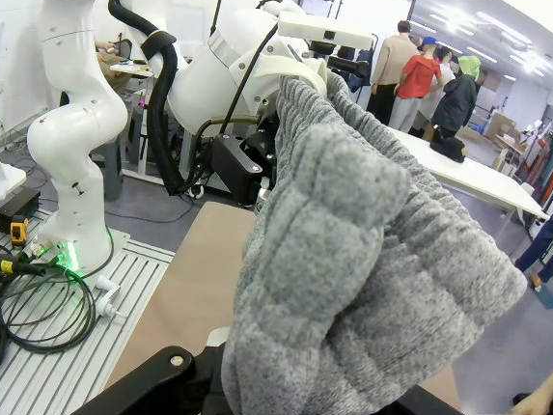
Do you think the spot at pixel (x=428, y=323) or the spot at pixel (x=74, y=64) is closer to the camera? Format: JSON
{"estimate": "spot at pixel (x=428, y=323)"}

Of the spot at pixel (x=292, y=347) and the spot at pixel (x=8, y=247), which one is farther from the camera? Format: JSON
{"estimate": "spot at pixel (x=8, y=247)"}

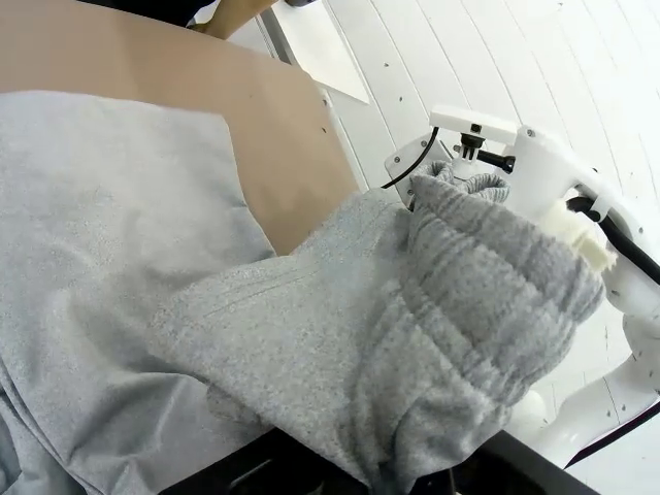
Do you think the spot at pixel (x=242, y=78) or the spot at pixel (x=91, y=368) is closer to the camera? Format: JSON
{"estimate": "spot at pixel (x=91, y=368)"}

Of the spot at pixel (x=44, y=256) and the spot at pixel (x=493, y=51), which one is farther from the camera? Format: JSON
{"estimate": "spot at pixel (x=493, y=51)"}

